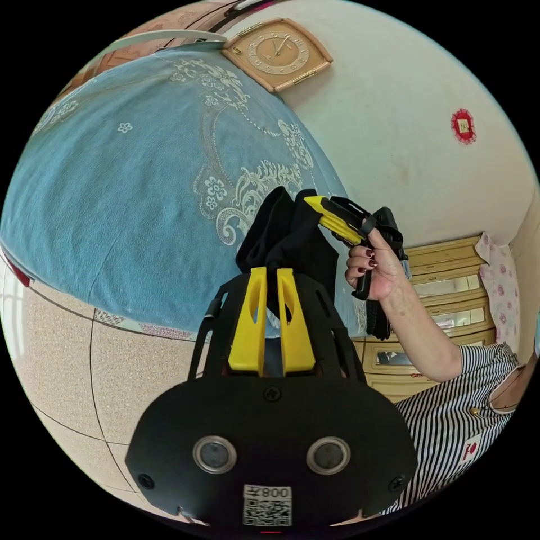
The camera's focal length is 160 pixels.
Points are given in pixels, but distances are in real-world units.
direct distance point column 168, row 197–point column 288, row 353	19.2cm
which nearer point column 152, row 292 vs point column 288, row 353	Point column 288, row 353
point column 369, row 180 range from camera	80.3cm
distance between point column 161, row 295 and point column 237, row 199	17.5cm
